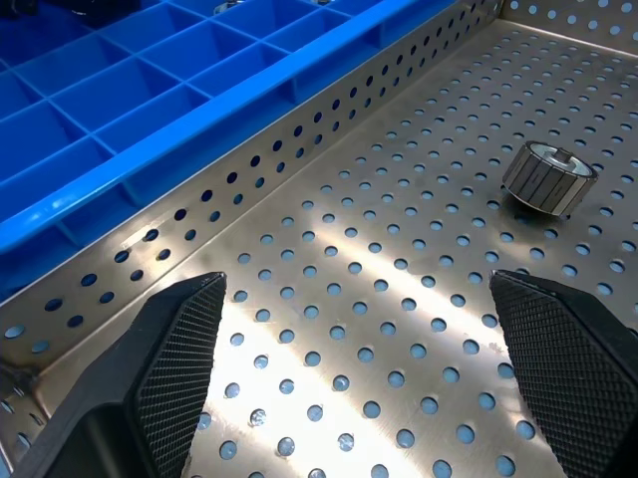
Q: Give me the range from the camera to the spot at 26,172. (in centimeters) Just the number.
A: 18.8
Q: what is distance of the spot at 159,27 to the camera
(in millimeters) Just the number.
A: 299
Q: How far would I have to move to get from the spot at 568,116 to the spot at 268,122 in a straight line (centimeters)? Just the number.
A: 20.7
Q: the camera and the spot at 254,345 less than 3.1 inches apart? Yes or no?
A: No.
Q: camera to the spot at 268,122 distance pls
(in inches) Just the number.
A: 8.1
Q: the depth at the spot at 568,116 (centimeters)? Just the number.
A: 26.5
